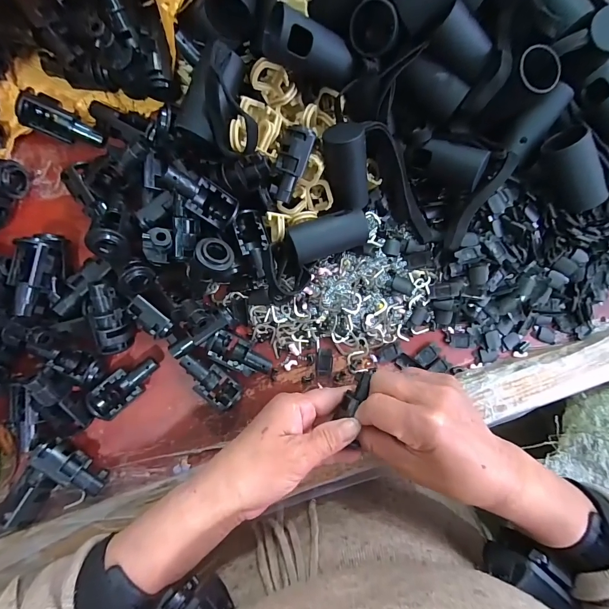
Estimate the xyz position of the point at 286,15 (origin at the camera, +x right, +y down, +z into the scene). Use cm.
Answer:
(-1.1, -17.9, 20.8)

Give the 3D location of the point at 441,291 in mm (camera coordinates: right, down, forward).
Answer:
(121, -12, 296)

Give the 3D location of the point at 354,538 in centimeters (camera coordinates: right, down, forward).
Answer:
(3.5, 16.6, 23.8)

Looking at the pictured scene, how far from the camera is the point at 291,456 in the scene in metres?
0.208

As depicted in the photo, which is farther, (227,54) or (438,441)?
(227,54)

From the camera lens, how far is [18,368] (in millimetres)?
260

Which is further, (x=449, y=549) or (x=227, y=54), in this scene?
(x=449, y=549)

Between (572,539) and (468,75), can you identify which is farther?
(468,75)

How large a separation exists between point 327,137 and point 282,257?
3.69 inches

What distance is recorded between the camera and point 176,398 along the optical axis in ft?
0.898

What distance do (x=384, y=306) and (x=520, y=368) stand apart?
13.8cm

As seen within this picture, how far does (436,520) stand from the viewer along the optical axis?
0.281m

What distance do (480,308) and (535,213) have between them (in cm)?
9.3

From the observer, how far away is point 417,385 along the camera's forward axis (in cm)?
22.0

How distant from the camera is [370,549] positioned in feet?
0.762

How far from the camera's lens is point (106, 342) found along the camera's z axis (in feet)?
0.792

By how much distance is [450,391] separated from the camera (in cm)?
21.2

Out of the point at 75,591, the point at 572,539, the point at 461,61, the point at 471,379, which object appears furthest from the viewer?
the point at 471,379

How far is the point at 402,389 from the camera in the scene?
0.730 ft

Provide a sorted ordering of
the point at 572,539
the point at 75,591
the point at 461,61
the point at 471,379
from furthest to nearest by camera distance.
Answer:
1. the point at 471,379
2. the point at 461,61
3. the point at 572,539
4. the point at 75,591

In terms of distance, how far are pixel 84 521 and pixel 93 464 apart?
3.7 cm

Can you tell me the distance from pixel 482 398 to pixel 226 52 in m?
0.331

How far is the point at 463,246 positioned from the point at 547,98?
0.123 m
